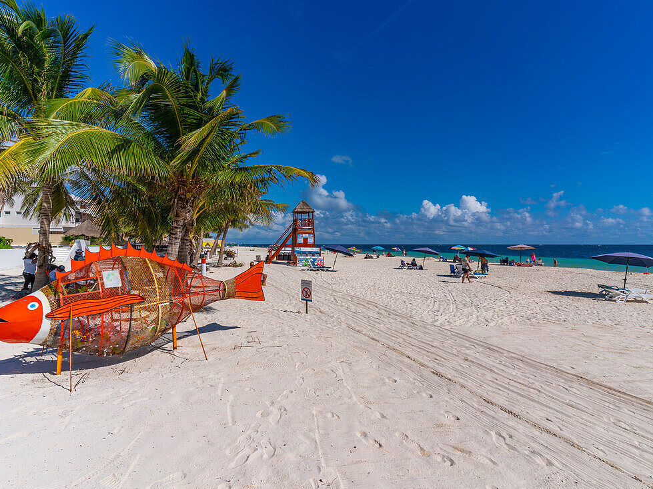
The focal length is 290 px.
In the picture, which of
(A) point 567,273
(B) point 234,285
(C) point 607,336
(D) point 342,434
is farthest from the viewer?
(A) point 567,273

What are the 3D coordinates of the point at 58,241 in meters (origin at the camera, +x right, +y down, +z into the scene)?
(-26.88, -0.30, 28.77)

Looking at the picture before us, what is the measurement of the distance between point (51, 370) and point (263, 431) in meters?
3.74

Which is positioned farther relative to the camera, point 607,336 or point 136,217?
point 136,217

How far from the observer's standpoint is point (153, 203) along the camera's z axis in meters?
9.77

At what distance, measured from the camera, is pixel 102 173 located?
828cm

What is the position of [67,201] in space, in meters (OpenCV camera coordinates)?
(-8.74, -1.45, 9.70)

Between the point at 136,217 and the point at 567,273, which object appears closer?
the point at 136,217

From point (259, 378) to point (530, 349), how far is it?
17.9 ft

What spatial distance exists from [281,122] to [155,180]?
12.1ft

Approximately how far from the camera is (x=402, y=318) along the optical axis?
8517 mm

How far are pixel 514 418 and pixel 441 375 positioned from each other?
1245 mm

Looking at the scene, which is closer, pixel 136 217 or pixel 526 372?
pixel 526 372

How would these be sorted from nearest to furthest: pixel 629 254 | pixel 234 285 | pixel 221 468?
1. pixel 221 468
2. pixel 234 285
3. pixel 629 254

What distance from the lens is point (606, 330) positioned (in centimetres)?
767

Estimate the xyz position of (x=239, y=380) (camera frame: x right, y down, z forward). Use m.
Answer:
(-1.32, 2.04, 4.39)

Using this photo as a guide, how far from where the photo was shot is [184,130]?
728 cm

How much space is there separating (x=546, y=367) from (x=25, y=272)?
548 inches

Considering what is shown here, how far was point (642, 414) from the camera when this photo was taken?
386cm

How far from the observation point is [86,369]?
4.52 metres

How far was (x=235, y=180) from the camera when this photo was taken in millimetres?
7422

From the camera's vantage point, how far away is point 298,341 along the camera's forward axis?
6.24m

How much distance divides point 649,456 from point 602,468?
667mm
